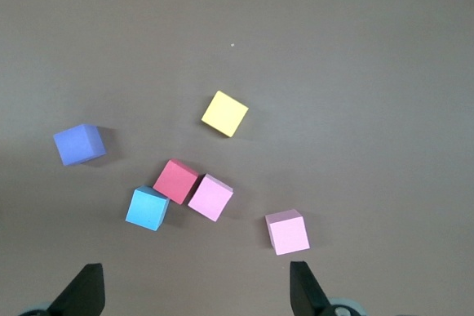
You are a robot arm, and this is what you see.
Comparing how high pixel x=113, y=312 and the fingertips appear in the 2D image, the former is lower.
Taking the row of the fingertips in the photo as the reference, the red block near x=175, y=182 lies above it.
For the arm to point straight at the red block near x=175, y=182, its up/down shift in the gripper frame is 4 centimetres down.
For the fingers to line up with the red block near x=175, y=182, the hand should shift 6 centimetres left.
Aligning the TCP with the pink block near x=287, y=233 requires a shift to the right.
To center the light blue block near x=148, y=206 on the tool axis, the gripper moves 11 centimetres left and 8 centimetres down.
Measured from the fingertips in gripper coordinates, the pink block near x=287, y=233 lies 14 centimetres right, 13 centimetres down and 39 centimetres forward.
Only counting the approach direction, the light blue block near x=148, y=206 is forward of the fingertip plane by 40 centimetres.
